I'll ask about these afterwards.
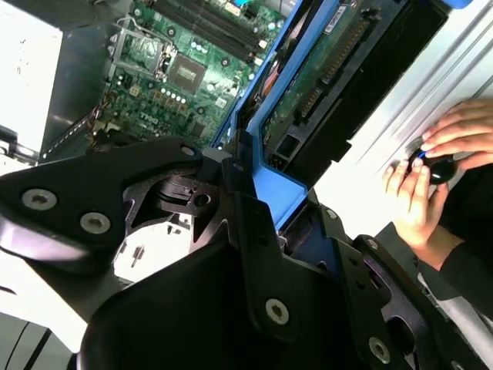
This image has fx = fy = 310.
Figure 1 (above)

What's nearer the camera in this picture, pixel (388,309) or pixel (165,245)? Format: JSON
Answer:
{"answer": "pixel (388,309)"}
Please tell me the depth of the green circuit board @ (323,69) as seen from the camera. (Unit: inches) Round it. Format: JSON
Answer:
{"answer_in": 5}
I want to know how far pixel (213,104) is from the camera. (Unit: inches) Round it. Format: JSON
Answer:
{"answer_in": 17}
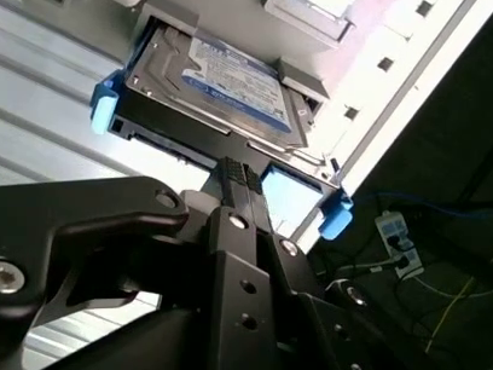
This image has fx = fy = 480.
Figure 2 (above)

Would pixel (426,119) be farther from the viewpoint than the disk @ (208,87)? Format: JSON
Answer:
{"answer": true}
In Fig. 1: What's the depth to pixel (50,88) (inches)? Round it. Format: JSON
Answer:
{"answer_in": 11}
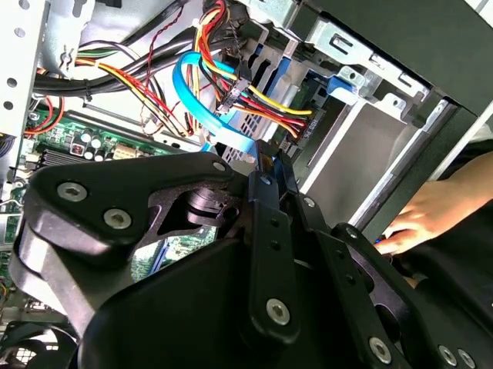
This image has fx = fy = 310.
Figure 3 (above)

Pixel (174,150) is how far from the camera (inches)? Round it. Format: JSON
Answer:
{"answer_in": 12}
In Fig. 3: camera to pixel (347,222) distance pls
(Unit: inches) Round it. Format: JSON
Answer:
{"answer_in": 8}
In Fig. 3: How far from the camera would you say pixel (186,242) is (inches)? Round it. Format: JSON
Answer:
{"answer_in": 15}
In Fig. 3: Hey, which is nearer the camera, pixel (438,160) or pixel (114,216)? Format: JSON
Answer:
{"answer": "pixel (114,216)"}
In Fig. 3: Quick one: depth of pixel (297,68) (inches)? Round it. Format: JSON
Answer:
{"answer_in": 7}
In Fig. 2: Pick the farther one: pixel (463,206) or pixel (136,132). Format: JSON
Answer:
{"answer": "pixel (463,206)"}
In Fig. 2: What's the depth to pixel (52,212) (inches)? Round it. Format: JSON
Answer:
{"answer_in": 3}
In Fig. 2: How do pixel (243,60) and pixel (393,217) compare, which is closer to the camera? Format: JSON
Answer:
{"answer": "pixel (243,60)"}
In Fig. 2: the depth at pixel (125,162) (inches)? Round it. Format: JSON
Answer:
{"answer_in": 15}
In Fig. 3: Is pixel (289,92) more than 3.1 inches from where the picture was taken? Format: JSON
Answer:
{"answer": true}
